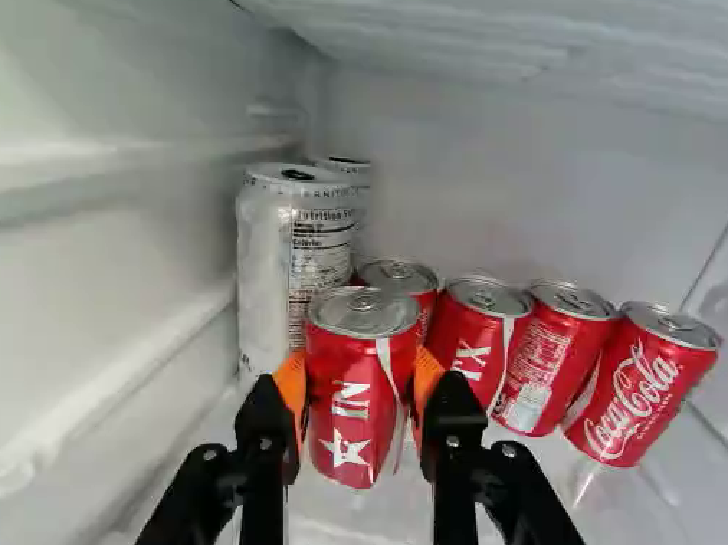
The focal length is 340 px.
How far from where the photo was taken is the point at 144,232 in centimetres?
14.4

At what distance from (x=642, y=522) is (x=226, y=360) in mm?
405

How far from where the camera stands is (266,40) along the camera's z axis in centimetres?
21.4

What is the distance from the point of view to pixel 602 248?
30.5 centimetres

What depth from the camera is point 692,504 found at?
262 millimetres

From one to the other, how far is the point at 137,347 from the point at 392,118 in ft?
0.816

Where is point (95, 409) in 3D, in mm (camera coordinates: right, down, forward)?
(-103, 52, 125)

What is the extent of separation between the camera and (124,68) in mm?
125

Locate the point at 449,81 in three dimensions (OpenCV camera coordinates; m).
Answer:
(0.064, -0.144, 0.272)

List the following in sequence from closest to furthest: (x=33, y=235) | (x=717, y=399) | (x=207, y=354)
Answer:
(x=33, y=235)
(x=207, y=354)
(x=717, y=399)

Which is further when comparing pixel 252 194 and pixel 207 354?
pixel 207 354

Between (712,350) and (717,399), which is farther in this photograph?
(717,399)

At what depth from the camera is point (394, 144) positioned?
11.80 inches

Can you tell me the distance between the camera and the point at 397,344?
14.6 centimetres

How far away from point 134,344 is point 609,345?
0.879 ft

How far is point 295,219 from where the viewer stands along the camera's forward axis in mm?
169

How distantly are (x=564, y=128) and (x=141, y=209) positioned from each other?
0.974 feet

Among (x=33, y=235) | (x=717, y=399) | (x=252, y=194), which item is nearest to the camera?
(x=33, y=235)

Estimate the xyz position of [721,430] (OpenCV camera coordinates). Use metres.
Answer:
(0.287, 0.126, 0.258)

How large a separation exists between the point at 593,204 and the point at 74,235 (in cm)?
34.4

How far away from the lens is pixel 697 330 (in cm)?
20.7

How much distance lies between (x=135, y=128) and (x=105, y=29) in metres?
0.030

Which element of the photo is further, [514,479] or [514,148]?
[514,148]
